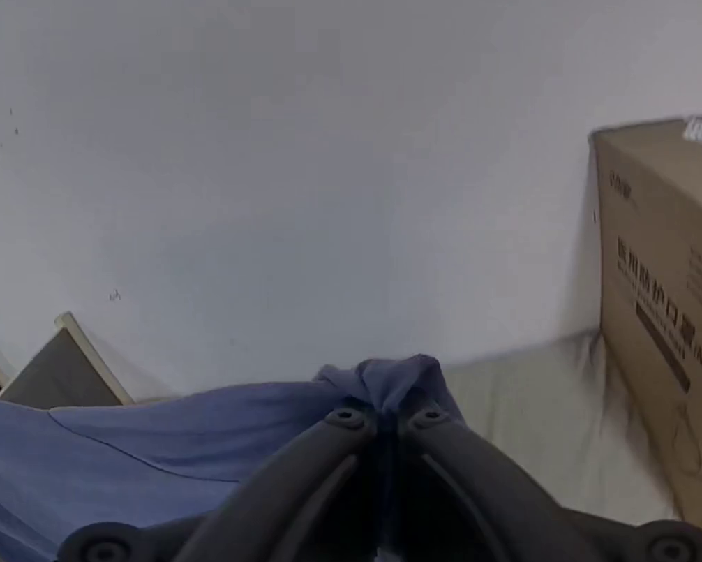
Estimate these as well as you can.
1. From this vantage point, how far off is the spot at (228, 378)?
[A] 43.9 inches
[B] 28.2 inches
A
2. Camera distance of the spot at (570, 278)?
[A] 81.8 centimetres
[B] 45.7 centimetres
A
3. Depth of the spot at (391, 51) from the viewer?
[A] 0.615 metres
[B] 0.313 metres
A
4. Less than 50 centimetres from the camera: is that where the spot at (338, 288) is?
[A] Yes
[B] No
B
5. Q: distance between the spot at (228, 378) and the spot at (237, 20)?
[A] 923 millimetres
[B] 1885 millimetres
A
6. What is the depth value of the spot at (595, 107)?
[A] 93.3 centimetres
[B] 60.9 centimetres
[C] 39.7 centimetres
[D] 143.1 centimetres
B
